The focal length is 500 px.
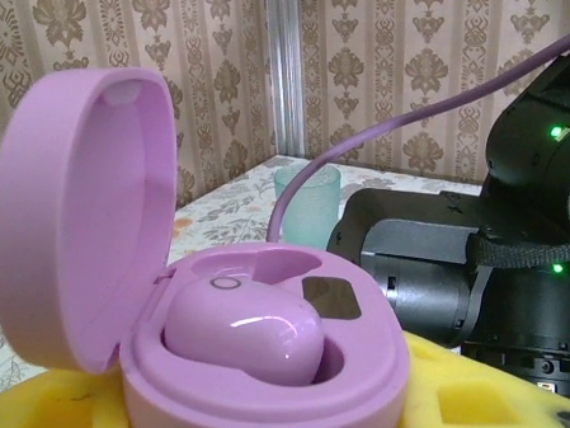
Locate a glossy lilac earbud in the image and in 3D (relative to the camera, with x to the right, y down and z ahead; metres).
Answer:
(249,337), at (-0.004, 0.015, 0.061)

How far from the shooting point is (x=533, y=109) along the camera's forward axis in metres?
0.239

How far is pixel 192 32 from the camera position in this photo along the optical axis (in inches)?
28.17

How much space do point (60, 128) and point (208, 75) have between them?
75.1 cm

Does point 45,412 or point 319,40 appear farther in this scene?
point 319,40

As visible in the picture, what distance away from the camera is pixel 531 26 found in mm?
683

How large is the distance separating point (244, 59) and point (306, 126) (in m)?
0.189

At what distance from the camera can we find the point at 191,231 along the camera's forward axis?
67.5cm

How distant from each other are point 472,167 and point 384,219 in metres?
0.656

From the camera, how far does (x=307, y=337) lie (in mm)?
63

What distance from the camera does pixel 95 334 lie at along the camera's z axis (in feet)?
0.209

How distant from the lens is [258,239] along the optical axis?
0.642 meters

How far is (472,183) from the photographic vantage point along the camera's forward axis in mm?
800

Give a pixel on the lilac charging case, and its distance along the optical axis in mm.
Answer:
[268,408], 53 mm

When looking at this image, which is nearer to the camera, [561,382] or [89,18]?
[561,382]

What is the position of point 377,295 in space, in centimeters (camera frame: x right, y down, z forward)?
(1.5, 1.3, 8.1)

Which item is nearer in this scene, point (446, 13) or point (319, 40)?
point (446, 13)

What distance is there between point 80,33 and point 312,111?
1.545 feet

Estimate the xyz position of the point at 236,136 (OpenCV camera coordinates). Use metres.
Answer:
(-0.085, -0.135, 0.854)
